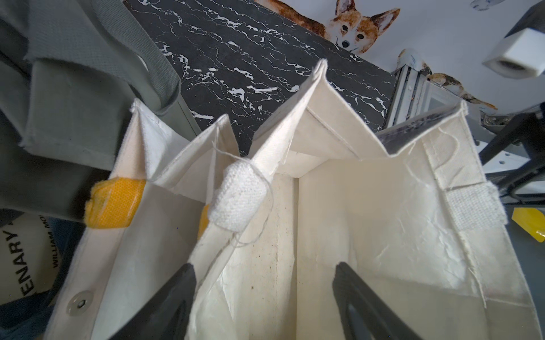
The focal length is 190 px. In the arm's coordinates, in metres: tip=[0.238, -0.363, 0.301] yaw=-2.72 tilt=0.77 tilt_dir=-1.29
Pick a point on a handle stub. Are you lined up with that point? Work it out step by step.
Handle stub: pixel (239, 200)
Going straight down, the gripper lands at: (247, 240)
Offset right in the image ≈ -0.015 m
Offset up in the image ≈ 0.035 m
Image right, in the arm's axes = (cos(yaw), sin(yaw)) = (cos(-2.72), sin(-2.72)) = (-0.912, -0.409)
Image up, in the arm's axes = (-sin(yaw), cos(yaw)) = (0.409, -0.912)
Move = offset right * image right + offset up * image up = -0.015 * (-0.912, -0.409) + 0.035 * (0.409, -0.912) = (0.028, -0.026) m
Goal = tip + move = (0.238, -0.363) + (0.028, -0.026) = (0.266, -0.389) m
Distance to move = sqrt(0.028^2 + (-0.026)^2) = 0.038 m
Lined up (within 0.02 m)? 0.038 >= 0.02, so no
